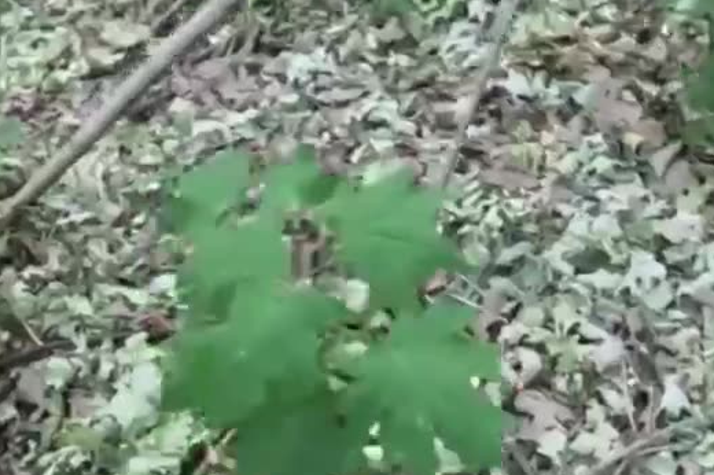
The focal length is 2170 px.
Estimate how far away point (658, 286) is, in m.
2.141
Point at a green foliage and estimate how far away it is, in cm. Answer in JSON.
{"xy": [320, 338], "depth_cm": 156.1}
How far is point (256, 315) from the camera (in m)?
1.518
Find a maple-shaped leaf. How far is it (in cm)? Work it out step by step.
Pixel: (251, 354)
Edge pixels: (165, 404), (339, 304)
Size in the image = √((339 − 165)² + (404 − 304)²) = 201 px
True size ≈ 14.0 cm
Depth = focal length × true size ÷ size in the image = 2170 × 14.0 ÷ 201 = 151.1 cm
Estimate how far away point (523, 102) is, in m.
2.250
